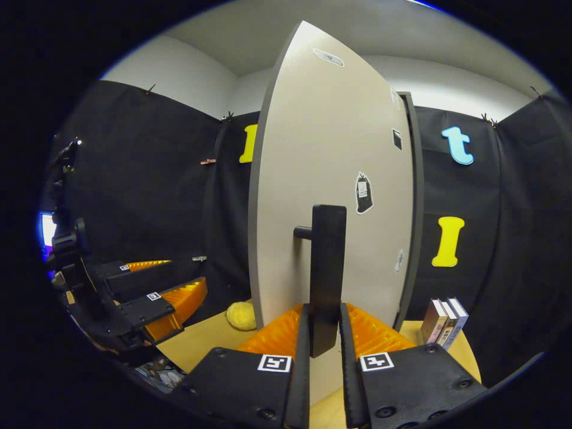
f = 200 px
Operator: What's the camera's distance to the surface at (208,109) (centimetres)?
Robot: 120.6 centimetres
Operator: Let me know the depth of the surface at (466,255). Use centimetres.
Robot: 59.1 centimetres
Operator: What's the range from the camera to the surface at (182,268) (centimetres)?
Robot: 104.9 centimetres
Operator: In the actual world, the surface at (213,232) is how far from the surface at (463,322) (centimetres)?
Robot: 128.6 centimetres
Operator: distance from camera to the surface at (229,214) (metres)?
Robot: 1.120 metres
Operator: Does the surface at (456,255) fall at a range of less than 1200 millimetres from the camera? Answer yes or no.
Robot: yes
